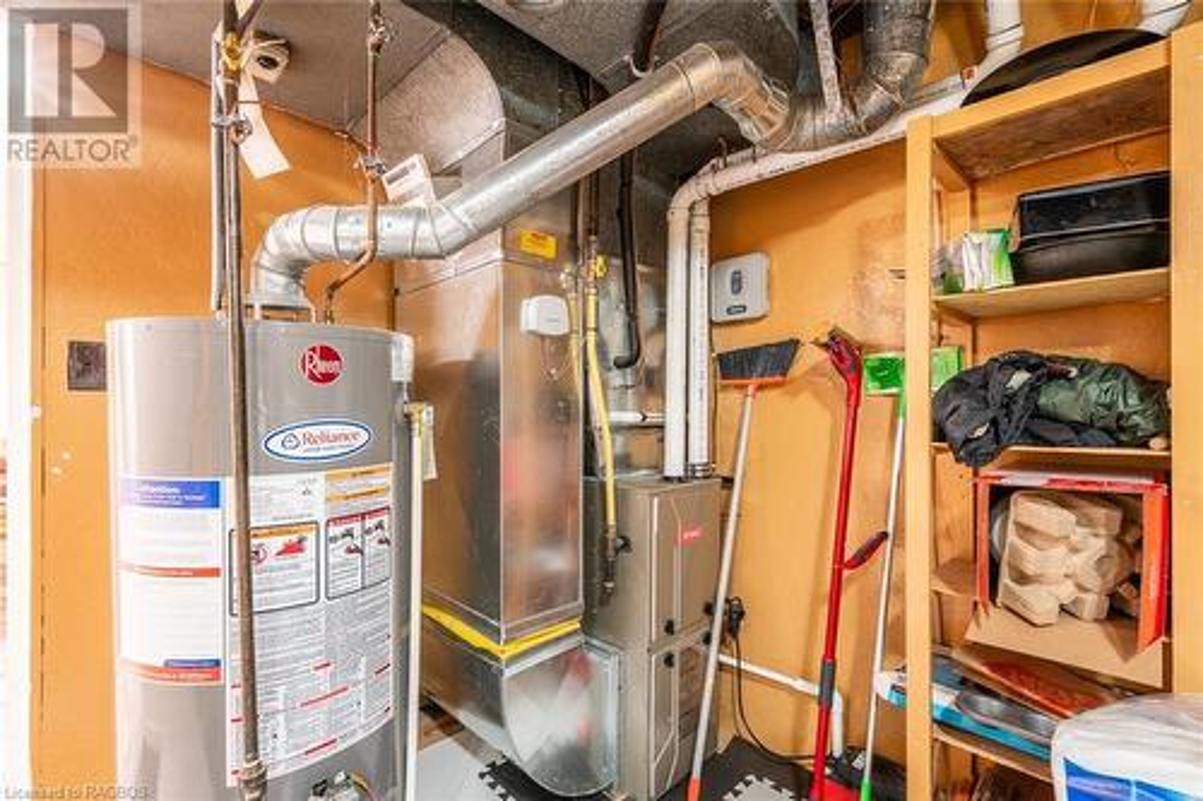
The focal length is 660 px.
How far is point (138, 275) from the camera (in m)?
1.54
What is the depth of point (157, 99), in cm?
155.9
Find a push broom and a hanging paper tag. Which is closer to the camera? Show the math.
Push broom: pixel (886, 388), depth ~ 173.1 cm
Hanging paper tag: pixel (261, 135), depth ~ 122.5 cm
Depths: 122.5 < 173.1
Closer to the camera: hanging paper tag
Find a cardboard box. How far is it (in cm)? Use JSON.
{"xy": [1069, 633], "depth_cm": 122.6}
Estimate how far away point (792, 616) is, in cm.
197.3
